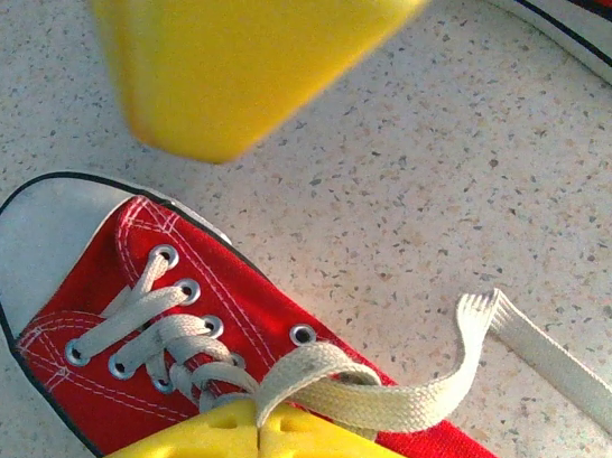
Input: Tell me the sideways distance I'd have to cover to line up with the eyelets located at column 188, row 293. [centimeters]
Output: 2.4 cm to the left, more or less.
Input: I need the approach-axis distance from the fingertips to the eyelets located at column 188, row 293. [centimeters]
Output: The eyelets located at column 188, row 293: 5.8 cm.
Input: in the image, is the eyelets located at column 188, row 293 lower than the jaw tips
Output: No.
